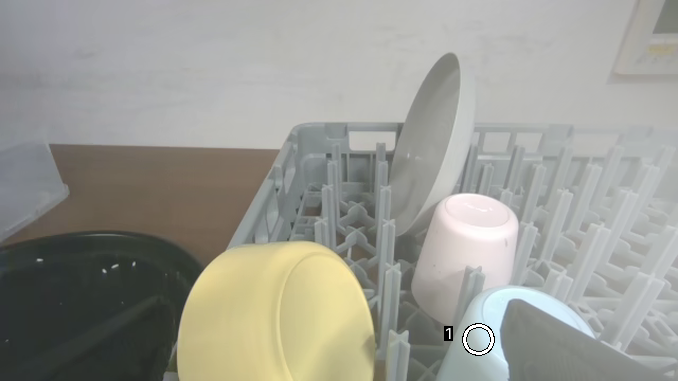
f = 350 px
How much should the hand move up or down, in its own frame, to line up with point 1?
down: 6.3 cm
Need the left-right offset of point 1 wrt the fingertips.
right: 6.8 cm
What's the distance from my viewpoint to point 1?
16.5 cm
